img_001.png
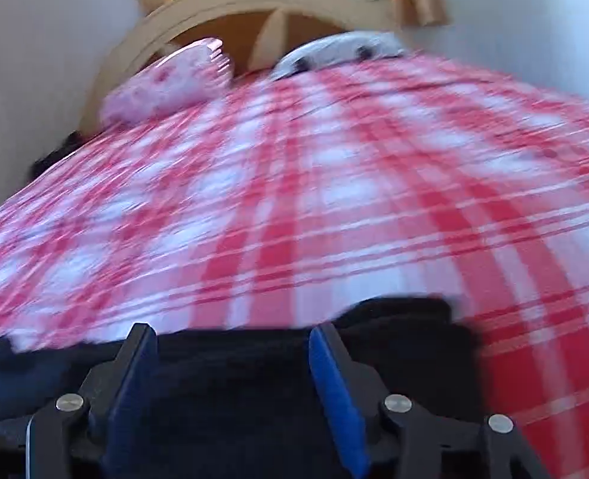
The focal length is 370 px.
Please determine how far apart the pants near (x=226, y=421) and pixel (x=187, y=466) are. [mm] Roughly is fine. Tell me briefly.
29 millimeters or so.
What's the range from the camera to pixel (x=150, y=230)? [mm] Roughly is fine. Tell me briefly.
I'd estimate 427 millimeters.
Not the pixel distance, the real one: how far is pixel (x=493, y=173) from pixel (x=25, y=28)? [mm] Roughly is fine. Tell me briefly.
2441 millimeters
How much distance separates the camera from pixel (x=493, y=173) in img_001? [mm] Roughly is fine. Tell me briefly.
That's 309 millimeters.
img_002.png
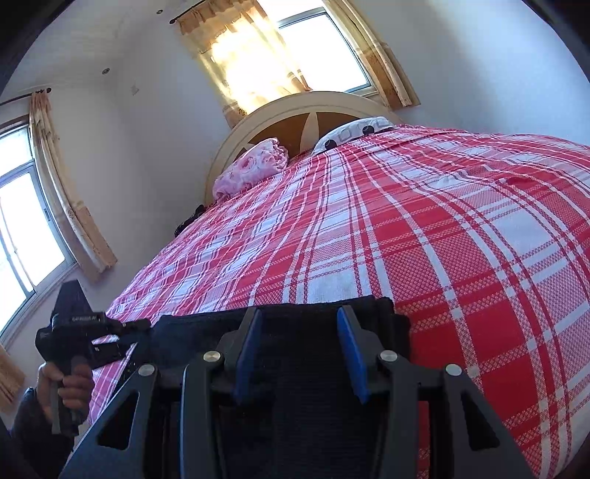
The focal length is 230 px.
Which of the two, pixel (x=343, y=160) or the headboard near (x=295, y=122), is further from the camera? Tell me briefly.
The headboard near (x=295, y=122) lies farther out.
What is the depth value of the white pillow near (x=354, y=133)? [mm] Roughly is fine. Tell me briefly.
1289 millimeters or so.
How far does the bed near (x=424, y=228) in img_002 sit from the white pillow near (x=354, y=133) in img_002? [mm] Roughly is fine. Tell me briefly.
approx 1372 millimeters
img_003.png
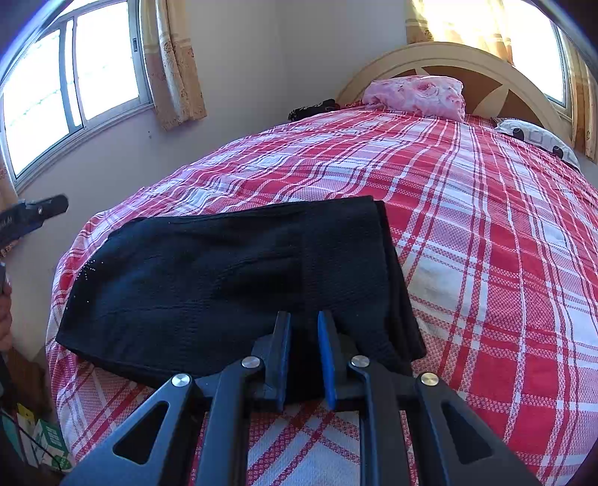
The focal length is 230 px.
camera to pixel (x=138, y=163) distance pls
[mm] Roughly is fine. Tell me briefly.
About 1012 millimeters.
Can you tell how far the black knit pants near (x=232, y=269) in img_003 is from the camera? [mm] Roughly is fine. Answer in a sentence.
The camera is 148 millimeters from the black knit pants near (x=232, y=269) in img_003.
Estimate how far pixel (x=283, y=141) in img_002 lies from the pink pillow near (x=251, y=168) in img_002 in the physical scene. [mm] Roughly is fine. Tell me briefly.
About 544 millimeters.
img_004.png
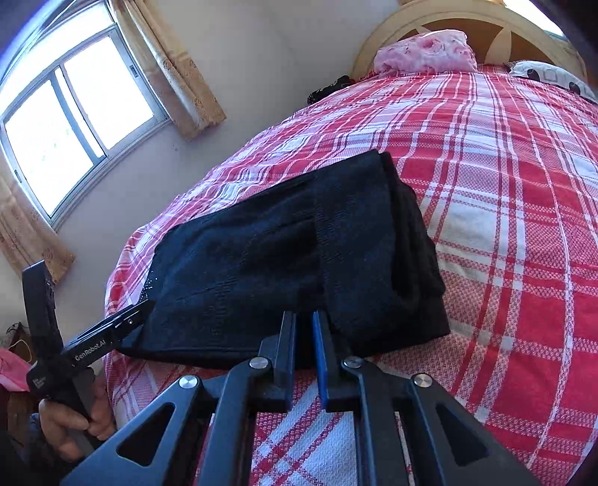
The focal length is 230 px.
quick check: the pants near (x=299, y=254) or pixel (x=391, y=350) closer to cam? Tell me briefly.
Pixel (x=391, y=350).
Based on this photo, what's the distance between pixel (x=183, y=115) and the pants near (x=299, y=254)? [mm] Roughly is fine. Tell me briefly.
Around 1388 millimeters.
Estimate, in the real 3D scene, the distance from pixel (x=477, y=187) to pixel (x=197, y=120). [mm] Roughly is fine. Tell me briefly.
Looks like 1373 millimeters.
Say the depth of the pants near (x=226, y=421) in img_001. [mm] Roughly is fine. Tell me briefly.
The depth is 153 millimeters.
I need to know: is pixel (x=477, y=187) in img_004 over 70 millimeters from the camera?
Yes.
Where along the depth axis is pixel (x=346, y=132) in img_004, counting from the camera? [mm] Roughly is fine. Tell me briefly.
Its depth is about 343 millimeters.
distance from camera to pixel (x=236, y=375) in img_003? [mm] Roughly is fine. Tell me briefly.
Close to 69 millimeters.
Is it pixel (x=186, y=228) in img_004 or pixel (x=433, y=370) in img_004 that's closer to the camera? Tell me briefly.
Pixel (x=433, y=370) in img_004 sits closer.
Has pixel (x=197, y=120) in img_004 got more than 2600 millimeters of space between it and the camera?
No.
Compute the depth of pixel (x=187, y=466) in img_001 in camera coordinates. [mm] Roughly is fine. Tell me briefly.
Roughly 135 millimeters.
